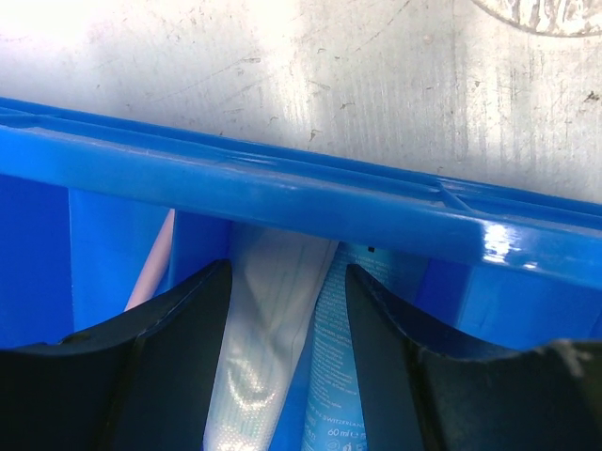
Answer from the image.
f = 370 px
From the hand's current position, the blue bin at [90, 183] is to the left.
